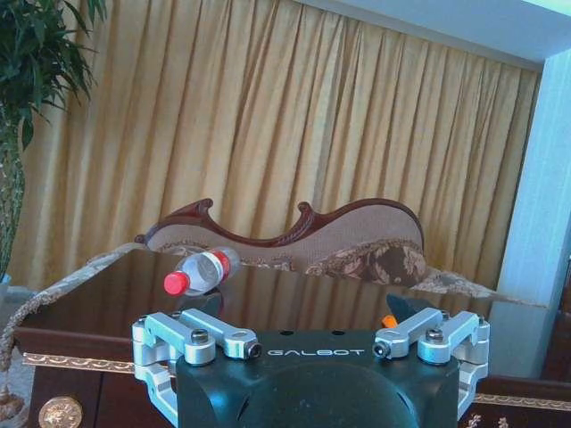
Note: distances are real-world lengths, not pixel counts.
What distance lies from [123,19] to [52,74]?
79.0 centimetres

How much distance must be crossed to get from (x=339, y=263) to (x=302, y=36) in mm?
1678

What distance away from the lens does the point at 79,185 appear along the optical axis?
227.6 cm

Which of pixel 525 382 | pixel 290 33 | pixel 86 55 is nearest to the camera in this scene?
pixel 525 382

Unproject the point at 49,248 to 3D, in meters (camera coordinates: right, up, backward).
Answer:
(-1.559, -0.196, -2.292)

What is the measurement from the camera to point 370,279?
1.84 m

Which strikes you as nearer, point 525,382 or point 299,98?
point 525,382

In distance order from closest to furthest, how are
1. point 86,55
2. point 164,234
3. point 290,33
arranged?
point 164,234, point 86,55, point 290,33

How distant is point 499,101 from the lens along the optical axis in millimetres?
2866

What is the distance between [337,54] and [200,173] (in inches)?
51.50

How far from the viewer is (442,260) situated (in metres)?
2.83

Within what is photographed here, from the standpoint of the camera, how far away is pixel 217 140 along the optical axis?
96.21 inches

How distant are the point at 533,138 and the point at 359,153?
1185 millimetres

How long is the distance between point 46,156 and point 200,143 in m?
0.97

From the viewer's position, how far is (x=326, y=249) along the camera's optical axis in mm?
2023

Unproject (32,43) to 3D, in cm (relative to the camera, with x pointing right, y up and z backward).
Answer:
(-113.5, 78.3, -156.0)

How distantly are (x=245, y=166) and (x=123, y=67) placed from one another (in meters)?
1.02

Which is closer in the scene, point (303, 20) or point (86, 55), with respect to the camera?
point (86, 55)

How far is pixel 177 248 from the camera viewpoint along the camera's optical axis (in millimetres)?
1681

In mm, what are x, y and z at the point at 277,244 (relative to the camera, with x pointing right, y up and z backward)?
(-58, -152, -2038)

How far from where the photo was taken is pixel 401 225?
2.13 metres

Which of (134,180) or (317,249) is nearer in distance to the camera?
(317,249)

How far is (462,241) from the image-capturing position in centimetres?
291.9
